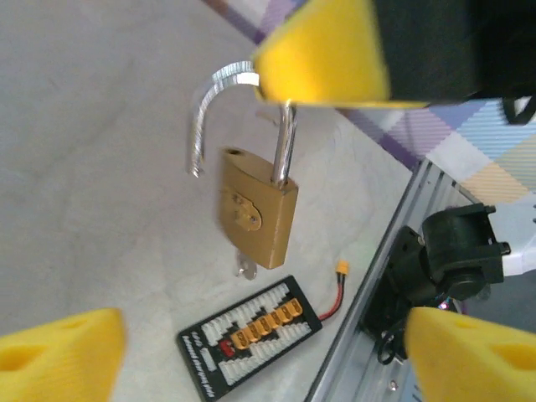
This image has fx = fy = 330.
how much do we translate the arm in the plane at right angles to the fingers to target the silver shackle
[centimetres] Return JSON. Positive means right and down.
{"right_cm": -0.8, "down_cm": -6.3}
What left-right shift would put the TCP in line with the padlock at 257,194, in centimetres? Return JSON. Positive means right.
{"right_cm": -0.3}
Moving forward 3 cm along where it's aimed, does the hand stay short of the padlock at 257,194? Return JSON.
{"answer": true}
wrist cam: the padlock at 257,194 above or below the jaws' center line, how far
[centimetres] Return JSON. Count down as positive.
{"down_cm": -1.8}
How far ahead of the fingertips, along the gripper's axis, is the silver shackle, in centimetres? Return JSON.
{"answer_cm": 4.5}
